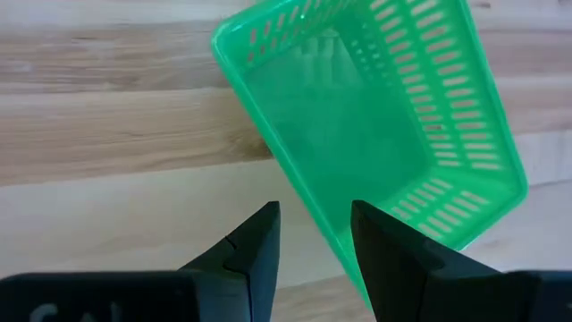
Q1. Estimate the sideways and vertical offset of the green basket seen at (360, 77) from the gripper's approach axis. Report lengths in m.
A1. right by 0.035 m, up by 0.044 m

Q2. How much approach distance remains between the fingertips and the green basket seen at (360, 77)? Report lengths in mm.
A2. 95 mm

